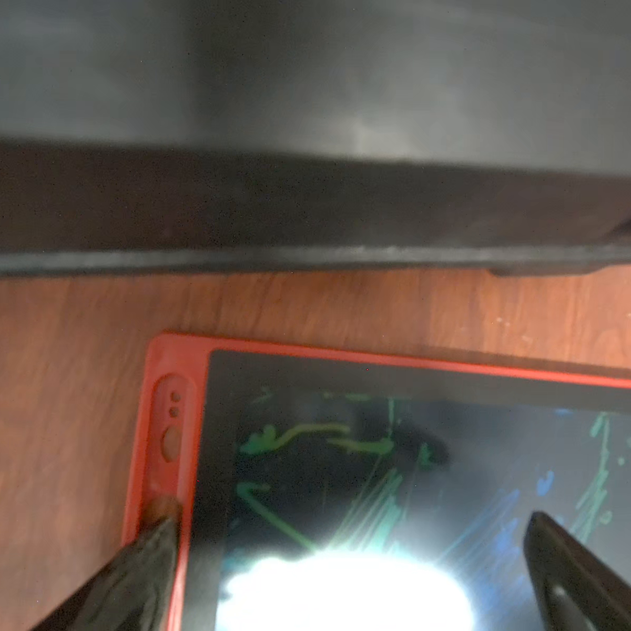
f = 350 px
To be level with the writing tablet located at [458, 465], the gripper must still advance 20 mm.
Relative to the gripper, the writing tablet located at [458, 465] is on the right.
